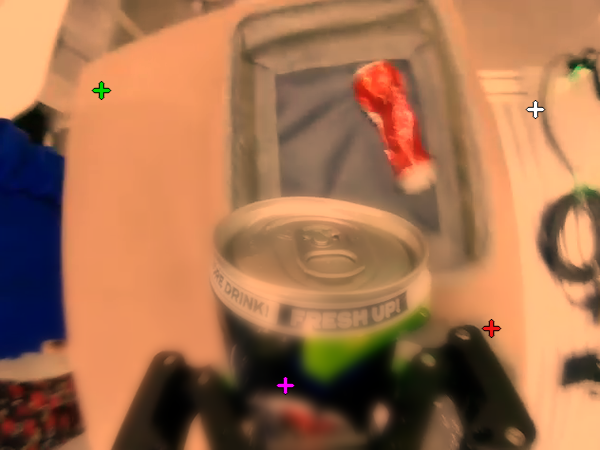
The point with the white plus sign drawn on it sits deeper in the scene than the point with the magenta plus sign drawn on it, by 354 mm.
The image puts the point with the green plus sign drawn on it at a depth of 460 mm.
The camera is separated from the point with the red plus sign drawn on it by 311 mm.
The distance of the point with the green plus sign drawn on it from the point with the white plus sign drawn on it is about 708 mm.
